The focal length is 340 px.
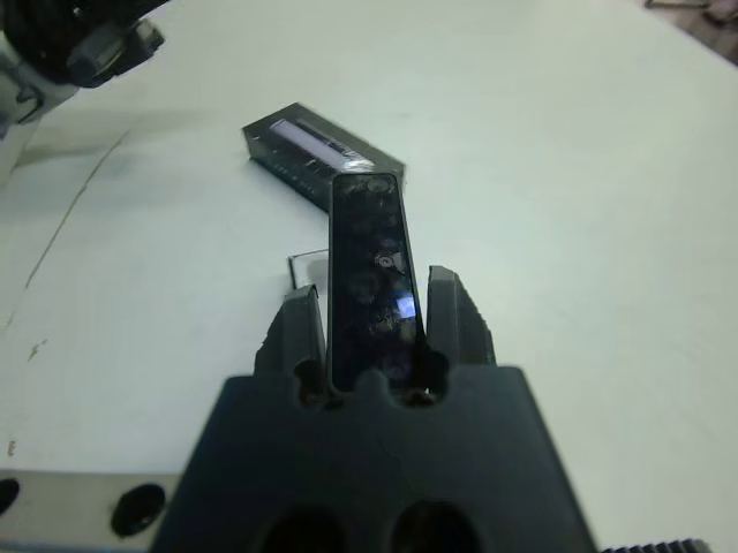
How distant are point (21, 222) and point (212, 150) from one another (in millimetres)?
138

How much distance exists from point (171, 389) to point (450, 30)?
20.37 inches

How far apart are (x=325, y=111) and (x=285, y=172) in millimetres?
107

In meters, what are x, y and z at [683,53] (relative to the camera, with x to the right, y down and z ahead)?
(0.431, -0.346, 0.467)

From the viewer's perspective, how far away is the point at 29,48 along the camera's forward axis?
0.629 feet

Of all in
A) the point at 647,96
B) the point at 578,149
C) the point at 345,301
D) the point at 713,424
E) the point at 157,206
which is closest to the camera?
the point at 345,301

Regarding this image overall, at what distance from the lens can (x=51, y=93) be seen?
217 mm

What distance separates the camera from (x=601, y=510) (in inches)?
5.90

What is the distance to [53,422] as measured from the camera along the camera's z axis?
6.22 inches

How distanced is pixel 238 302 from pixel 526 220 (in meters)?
0.20

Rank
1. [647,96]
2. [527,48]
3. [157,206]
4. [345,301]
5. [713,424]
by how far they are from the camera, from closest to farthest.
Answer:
[345,301]
[713,424]
[157,206]
[647,96]
[527,48]

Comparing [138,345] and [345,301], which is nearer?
[345,301]

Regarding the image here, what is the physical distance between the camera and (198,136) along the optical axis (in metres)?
0.29

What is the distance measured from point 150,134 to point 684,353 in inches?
16.40

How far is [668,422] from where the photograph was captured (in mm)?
173

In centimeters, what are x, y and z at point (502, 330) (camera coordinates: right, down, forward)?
(7.0, 2.0, 19.8)

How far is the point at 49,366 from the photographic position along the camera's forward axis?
0.566 feet

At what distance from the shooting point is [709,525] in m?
0.15

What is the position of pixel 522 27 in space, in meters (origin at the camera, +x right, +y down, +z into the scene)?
(0.196, -0.372, 0.467)

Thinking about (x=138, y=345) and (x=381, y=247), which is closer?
(x=381, y=247)

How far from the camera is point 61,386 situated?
16.8 cm

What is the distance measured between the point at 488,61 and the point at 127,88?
0.38 metres

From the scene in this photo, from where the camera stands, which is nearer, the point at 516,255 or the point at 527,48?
the point at 516,255
